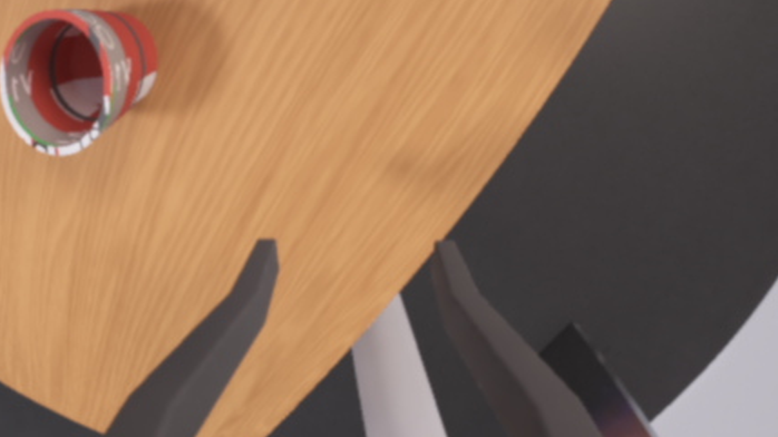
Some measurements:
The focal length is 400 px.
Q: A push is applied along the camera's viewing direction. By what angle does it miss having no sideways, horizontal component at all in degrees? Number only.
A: 32
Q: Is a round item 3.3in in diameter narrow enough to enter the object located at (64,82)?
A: No
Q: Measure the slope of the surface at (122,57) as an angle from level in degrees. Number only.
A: 88
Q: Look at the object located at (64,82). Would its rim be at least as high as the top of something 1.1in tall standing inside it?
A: Yes
